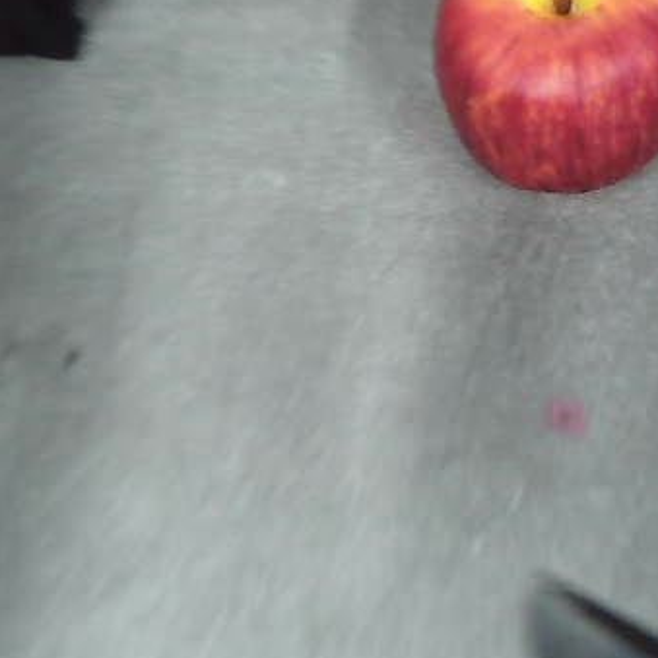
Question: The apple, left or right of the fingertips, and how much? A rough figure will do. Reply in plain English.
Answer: Looks like 8 centimetres to the right.

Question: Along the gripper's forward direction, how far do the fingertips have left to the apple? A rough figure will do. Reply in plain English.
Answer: I'd say 13 centimetres.

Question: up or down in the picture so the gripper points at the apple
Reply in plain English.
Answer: Shift up, then it points at the apple.

